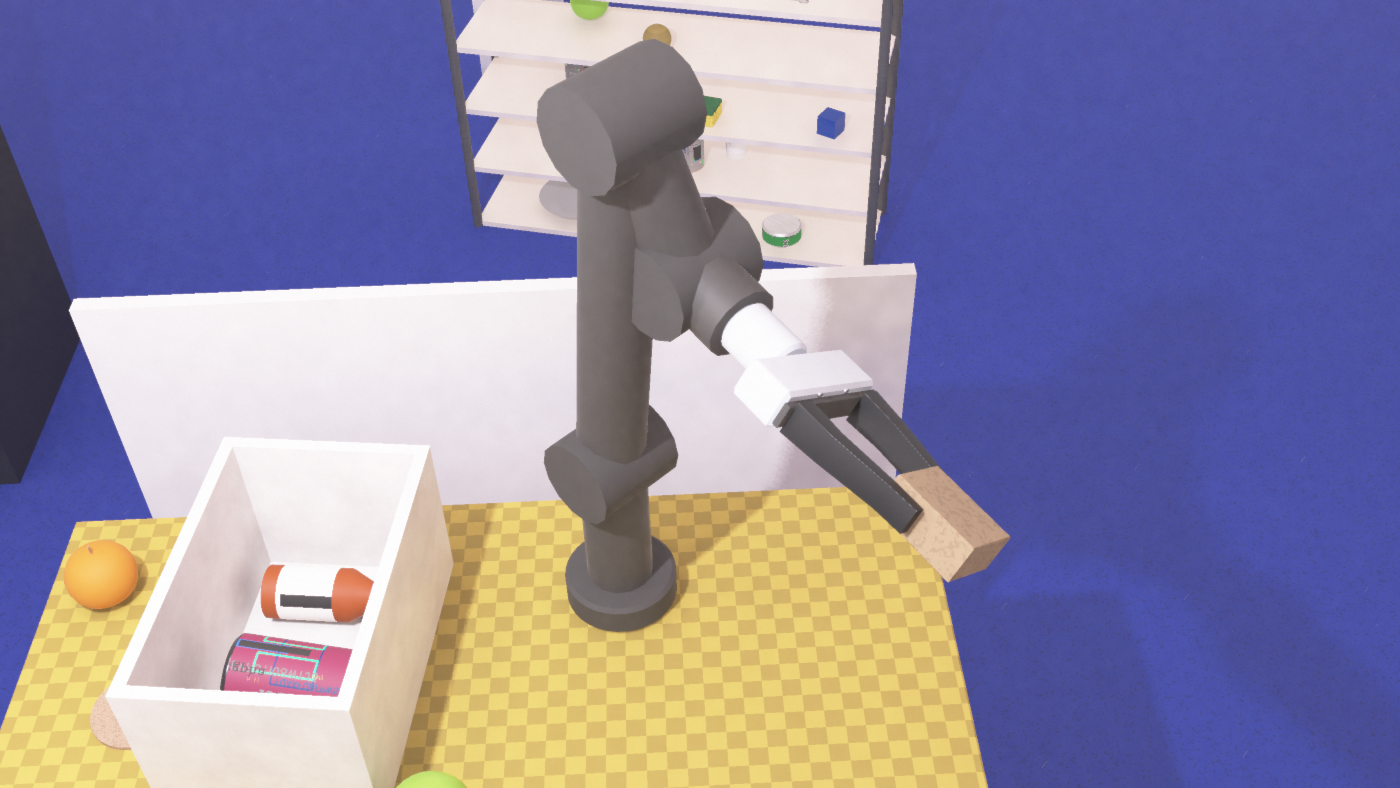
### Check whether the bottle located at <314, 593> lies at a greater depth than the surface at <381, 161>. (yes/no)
no

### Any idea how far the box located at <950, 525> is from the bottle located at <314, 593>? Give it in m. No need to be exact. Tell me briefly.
Approximately 0.7 metres.

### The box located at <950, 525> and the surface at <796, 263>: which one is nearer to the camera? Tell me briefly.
It looks like the box located at <950, 525> is nearer.

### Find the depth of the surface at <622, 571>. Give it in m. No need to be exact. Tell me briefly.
Maybe 1.4 metres.

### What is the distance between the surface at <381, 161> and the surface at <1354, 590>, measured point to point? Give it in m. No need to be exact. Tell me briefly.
They're about 2.2 metres apart.

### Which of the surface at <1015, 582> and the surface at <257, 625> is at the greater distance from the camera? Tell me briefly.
The surface at <1015, 582> is more distant.

